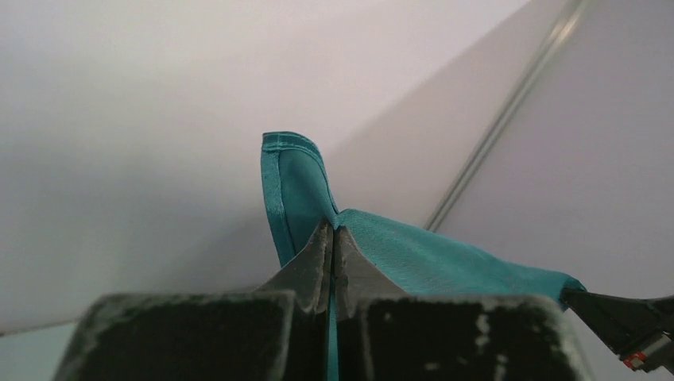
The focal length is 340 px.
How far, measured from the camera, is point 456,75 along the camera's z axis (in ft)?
2.34

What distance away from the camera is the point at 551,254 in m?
0.78

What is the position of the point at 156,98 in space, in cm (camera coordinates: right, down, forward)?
(-24.0, -12.3, 44.7)

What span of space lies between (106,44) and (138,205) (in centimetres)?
23.7

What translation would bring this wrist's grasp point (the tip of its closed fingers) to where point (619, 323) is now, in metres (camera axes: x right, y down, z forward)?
(0.314, 0.129, 0.227)

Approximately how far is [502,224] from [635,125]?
34.0 cm

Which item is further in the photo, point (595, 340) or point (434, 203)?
point (434, 203)

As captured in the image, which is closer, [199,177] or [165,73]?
[165,73]

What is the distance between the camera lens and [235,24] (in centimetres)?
44.2

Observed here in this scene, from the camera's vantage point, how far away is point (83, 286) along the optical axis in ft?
1.83

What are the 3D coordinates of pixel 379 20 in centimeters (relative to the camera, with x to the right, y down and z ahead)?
(6.5, -27.6, 54.5)

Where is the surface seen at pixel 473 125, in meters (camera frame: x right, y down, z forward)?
(0.335, -0.167, 0.848)

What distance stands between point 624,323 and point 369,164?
486 mm

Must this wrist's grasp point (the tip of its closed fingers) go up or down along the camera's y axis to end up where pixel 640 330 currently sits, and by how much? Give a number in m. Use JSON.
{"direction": "down", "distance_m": 0.131}

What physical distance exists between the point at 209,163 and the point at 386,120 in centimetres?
34.8

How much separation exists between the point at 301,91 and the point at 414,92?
0.818ft

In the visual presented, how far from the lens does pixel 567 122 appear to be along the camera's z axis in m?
0.77

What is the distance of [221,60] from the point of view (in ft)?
1.51

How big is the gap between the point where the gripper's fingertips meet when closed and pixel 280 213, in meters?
0.03

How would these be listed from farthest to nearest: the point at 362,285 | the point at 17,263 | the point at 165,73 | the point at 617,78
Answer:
the point at 617,78 → the point at 17,263 → the point at 165,73 → the point at 362,285

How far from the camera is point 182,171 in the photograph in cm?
52.8

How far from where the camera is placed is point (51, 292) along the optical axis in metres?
0.54

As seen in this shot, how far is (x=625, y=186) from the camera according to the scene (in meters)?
0.68

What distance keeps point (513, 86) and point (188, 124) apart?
2.482ft

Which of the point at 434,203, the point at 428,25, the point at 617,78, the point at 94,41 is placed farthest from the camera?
the point at 434,203

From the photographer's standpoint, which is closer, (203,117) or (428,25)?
(203,117)

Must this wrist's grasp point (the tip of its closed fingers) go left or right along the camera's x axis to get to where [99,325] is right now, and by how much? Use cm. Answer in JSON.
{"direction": "left", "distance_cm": 2.1}
